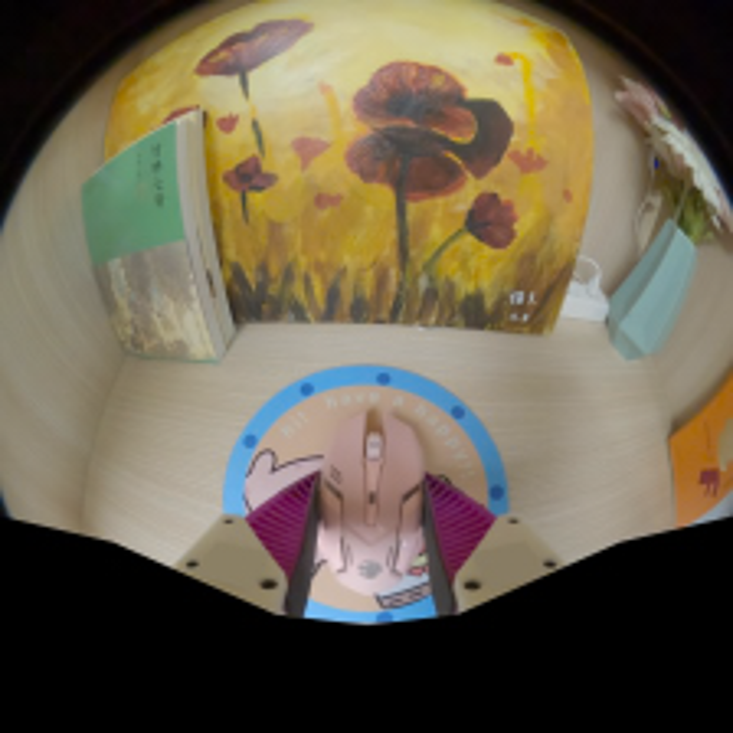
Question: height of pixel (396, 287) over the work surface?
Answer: 1.9 inches

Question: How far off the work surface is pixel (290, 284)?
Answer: 1.9 inches

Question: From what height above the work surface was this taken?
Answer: 8.2 inches

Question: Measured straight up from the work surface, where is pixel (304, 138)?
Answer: 6.9 inches

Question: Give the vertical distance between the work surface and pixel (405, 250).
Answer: 3.2 inches

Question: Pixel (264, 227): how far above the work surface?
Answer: 4.1 inches

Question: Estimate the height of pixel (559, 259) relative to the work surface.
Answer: 3.8 inches

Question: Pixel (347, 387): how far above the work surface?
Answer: 0.0 inches

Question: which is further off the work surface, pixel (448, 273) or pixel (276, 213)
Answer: Pixel (276, 213)

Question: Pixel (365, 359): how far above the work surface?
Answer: 0.0 inches

